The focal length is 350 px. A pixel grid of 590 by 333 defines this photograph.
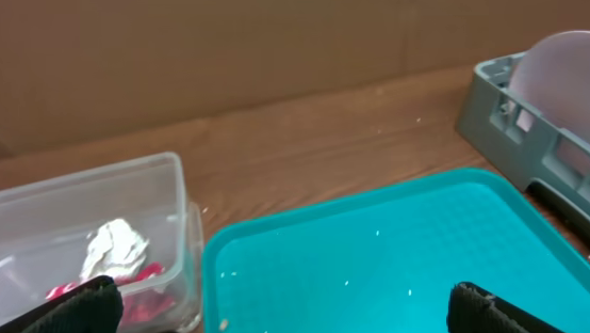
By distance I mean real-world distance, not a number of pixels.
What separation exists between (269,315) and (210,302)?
0.068m

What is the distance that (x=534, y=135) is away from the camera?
0.437 meters

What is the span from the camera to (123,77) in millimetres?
599

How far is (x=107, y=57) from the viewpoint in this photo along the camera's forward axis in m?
0.571

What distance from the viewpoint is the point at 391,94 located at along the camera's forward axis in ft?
2.201

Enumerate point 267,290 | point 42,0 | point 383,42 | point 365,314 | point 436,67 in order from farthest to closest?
point 436,67 → point 383,42 → point 42,0 → point 267,290 → point 365,314

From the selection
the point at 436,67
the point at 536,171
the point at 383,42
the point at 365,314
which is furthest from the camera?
the point at 436,67

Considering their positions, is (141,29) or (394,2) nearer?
(141,29)

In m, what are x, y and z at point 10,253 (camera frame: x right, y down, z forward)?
(-0.394, 0.120, 0.461)

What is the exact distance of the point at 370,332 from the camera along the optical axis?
35.2cm

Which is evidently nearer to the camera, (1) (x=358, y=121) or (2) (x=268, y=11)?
(2) (x=268, y=11)

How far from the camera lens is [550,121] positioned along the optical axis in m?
0.421

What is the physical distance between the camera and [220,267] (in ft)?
1.384

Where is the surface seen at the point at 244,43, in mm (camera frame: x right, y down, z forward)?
(-88, -214, 602)

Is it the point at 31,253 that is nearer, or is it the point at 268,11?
the point at 31,253

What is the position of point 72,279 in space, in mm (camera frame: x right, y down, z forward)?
(-284, 144, 429)

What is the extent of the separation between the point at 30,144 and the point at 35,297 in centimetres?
35.9

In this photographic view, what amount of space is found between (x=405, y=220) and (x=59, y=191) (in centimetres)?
44.4

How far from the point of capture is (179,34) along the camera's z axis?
571 mm

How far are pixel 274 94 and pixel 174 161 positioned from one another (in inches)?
11.99

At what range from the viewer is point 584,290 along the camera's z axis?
36.4 centimetres

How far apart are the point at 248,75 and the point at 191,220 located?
305mm

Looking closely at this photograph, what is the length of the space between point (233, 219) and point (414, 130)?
1.095 ft
